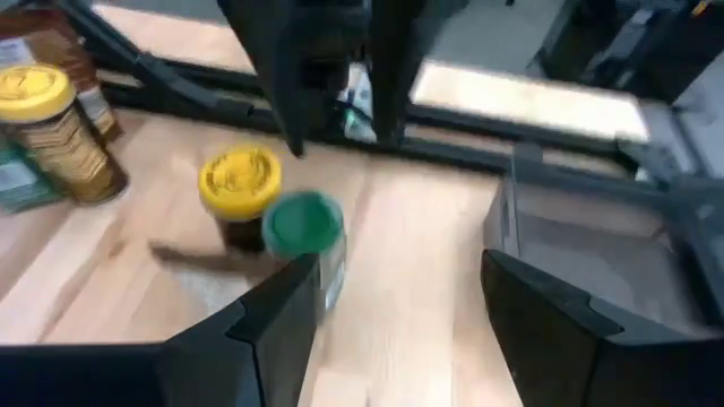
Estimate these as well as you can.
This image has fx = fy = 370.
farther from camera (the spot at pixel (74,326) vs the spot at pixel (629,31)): The spot at pixel (629,31).
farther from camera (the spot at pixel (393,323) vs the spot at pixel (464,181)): The spot at pixel (464,181).
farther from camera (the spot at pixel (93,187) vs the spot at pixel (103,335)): The spot at pixel (93,187).
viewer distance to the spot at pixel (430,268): 30.8 centimeters.
